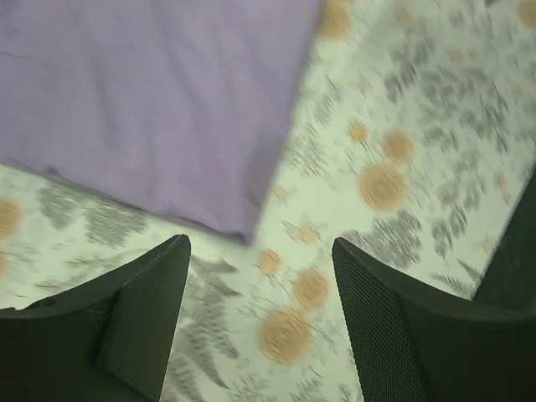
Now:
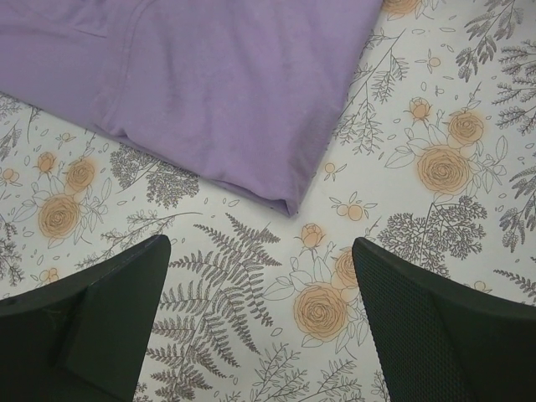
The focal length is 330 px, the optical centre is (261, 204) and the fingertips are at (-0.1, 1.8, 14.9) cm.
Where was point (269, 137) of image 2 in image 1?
[218, 167]
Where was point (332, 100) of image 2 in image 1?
[277, 124]
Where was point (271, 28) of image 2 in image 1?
[209, 51]
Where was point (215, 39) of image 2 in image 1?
[149, 61]
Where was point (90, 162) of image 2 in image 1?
[13, 202]
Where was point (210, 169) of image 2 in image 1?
[158, 202]
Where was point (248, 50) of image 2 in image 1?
[186, 73]
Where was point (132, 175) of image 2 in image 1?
[66, 213]
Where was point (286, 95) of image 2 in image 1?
[230, 120]
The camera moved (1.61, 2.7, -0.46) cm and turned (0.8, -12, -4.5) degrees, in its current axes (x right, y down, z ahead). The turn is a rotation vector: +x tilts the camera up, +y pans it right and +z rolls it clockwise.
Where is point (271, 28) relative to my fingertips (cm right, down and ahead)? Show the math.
Match in image 1: (209, 51)
Lens distortion: small
With the camera's turn undone = (209, 51) rotated by (-0.8, 12, 4.5) degrees = (290, 57)
Shift in y = 57 - 28 = 29 px
Pixels from centre = 57 - 204 = -147 px
Depth = (focal length · move down - pixels from centre · move ahead) / shift = (330 · 2.7 - (-147) · (-0.46)) / 29 = (891 - 67.62) / 29 = 823.38 / 29 = 28.4 cm
Right of the camera = (x - centre x) · depth / focal length = (271 - 261) · 28.4 / 330 = 0.9 cm
Down from the camera = (y - centre y) · depth / focal length = (28 - 204) · 28.4 / 330 = -15.1 cm
Offset = (right, down, depth) - fingertips = (0.9, -15.1, 28.4) - (-0.1, 1.8, 14.9) = (1.0, -16.9, 13.5) cm
Would closing now pinch that exact spot? no
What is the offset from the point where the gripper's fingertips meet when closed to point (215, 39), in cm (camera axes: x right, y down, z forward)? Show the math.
Match in image 1: (149, 61)
Lens distortion: small
With the camera's turn undone = (149, 61) rotated by (-0.8, 12, 4.5) degrees = (233, 67)
Shift in y = 67 - 39 = 28 px
Pixels from centre = 67 - 204 = -137 px
Depth = (focal length · move down - pixels from centre · move ahead) / shift = (330 · 2.7 - (-137) · (-0.46)) / 28 = (891 - 63.02) / 28 = 827.98 / 28 = 29.6 cm
Right of the camera = (x - centre x) · depth / focal length = (215 - 261) · 29.6 / 330 = -4.1 cm
Down from the camera = (y - centre y) · depth / focal length = (39 - 204) · 29.6 / 330 = -14.8 cm
Offset = (right, down, depth) - fingertips = (-4.1, -14.8, 29.6) - (-0.1, 1.8, 14.9) = (-4.0, -16.6, 14.7) cm
Would closing now pinch that exact spot? no
